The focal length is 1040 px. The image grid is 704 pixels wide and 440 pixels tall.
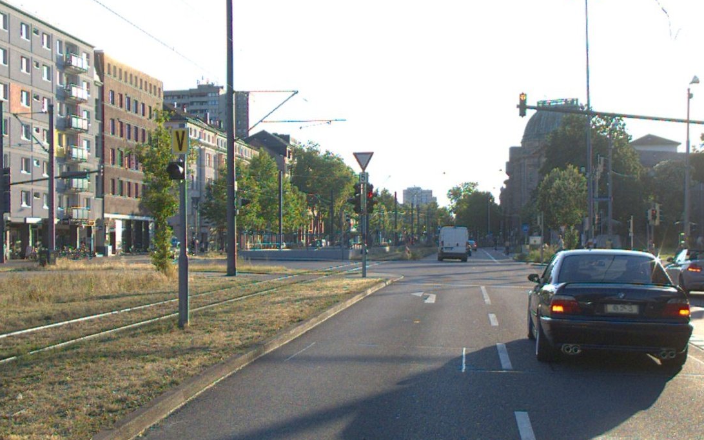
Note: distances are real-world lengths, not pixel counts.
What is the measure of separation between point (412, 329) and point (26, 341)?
6.26 meters

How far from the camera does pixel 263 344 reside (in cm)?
1350

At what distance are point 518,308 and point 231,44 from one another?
21.8 meters

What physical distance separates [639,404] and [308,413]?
3245 mm

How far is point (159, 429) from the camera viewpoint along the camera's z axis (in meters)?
8.17

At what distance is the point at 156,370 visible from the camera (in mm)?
11105

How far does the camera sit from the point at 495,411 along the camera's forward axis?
30.9 feet

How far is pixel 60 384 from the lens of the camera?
10.1 m

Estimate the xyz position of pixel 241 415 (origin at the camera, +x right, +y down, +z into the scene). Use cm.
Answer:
(-95, 159, 888)

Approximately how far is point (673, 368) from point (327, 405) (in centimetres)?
522

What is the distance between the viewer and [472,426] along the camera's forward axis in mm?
8646

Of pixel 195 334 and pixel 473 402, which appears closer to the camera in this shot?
pixel 473 402

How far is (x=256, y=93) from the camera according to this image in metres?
41.2

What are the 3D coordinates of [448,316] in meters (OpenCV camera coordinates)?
(1.86, 1.78, 20.18)

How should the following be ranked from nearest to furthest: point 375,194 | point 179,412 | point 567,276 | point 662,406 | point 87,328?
point 179,412, point 662,406, point 567,276, point 87,328, point 375,194

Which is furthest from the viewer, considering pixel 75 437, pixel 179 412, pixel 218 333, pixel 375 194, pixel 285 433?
pixel 375 194

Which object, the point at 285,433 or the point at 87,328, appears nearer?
the point at 285,433

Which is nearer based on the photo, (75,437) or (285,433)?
(75,437)

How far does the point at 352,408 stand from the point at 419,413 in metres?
0.61

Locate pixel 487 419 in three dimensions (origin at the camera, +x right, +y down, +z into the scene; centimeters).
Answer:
(117, 165, 904)

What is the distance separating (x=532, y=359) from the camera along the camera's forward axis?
532 inches

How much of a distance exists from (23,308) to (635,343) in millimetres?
14530

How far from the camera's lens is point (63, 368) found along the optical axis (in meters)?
11.3
